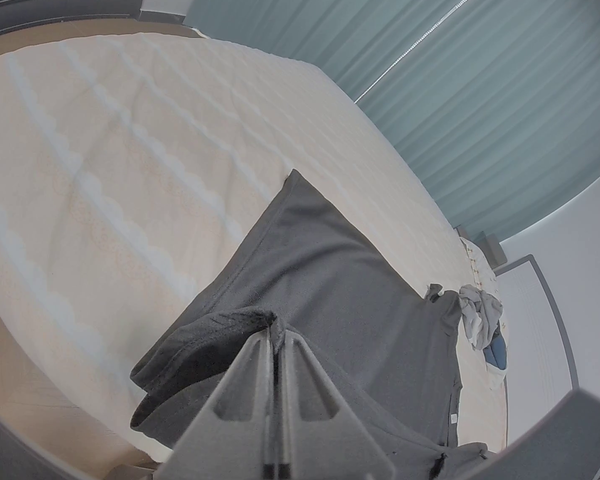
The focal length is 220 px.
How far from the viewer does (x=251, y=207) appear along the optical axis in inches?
9.30

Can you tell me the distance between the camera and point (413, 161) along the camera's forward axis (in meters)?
1.45

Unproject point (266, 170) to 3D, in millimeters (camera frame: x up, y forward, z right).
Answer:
(93, 280, -44)

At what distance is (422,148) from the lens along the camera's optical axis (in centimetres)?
137.3

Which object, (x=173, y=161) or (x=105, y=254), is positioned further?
(x=173, y=161)

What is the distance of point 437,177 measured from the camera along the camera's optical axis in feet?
4.80

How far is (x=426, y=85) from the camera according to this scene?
112.1 cm

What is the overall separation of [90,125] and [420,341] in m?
0.56

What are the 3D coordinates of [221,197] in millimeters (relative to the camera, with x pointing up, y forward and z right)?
(43, 212, -80)

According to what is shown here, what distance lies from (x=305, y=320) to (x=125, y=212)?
190mm

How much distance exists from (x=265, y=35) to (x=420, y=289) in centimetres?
185.0

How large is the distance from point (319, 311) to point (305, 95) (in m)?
0.62

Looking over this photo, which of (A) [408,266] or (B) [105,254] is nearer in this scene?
(B) [105,254]

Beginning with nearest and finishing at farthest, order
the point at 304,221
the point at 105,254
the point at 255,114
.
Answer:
the point at 105,254, the point at 304,221, the point at 255,114

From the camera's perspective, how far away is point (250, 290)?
0.18 m

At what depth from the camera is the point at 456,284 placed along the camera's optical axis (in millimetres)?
746

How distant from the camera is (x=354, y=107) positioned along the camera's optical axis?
1043 millimetres

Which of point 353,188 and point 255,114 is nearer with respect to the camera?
point 255,114

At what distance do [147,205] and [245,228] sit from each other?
9.7 cm

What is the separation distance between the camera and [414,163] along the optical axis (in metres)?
1.45

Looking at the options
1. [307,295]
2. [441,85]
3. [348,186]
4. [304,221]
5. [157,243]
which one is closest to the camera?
[157,243]

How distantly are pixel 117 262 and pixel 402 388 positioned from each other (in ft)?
1.22

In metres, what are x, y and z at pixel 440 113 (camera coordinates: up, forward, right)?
(0.818, 1.196, 0.962)
